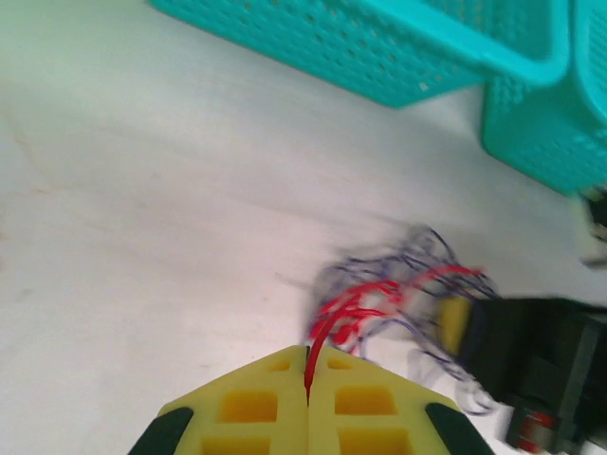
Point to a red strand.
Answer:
(332, 318)

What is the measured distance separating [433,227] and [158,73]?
0.687 feet

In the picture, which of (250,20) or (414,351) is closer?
(250,20)

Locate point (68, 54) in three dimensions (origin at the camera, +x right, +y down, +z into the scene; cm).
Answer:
(-13.1, -9.6, 20.5)

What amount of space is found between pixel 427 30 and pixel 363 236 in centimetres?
12.6

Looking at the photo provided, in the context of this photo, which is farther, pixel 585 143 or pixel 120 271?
pixel 585 143

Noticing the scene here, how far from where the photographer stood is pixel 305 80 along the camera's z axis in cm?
25.9

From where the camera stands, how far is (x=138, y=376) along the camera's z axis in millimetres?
183

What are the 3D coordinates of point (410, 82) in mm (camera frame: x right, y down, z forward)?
(66, -90, 232)

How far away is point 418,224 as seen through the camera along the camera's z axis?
10.49 inches

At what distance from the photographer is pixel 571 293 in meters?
0.308

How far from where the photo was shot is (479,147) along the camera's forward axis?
0.307 m

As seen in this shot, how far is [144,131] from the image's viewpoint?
0.692 ft

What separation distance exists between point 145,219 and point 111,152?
0.137 feet

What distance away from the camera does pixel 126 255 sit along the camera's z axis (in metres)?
0.193

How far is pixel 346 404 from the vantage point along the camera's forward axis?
0.237 ft

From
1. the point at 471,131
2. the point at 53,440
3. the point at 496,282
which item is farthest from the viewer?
the point at 471,131

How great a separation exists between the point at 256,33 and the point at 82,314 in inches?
7.16
